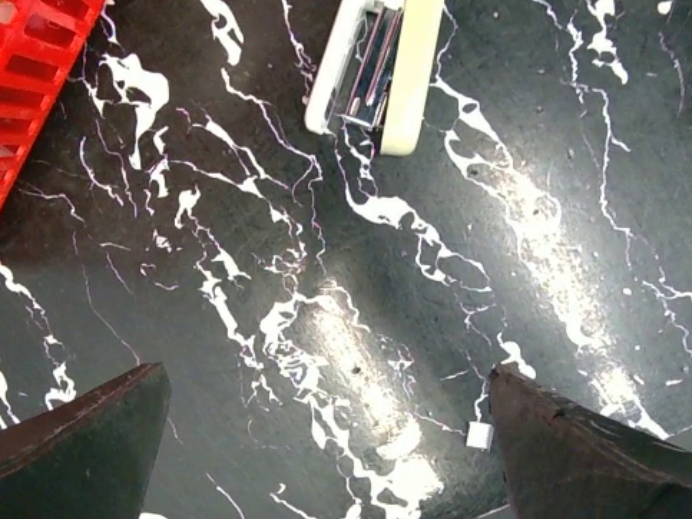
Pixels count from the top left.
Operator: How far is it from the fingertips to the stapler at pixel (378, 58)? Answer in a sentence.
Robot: The gap between the jaw tips and the stapler at pixel (378, 58) is about 165 mm.
